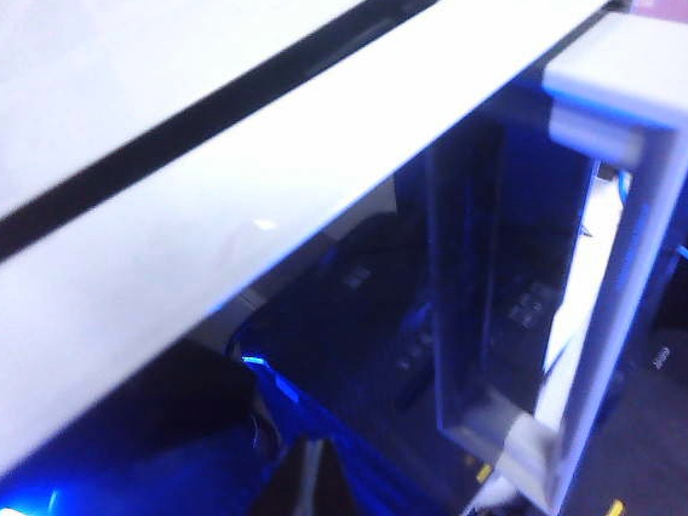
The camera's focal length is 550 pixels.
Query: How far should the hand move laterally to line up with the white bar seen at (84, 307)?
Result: About 3.0cm left, I think.
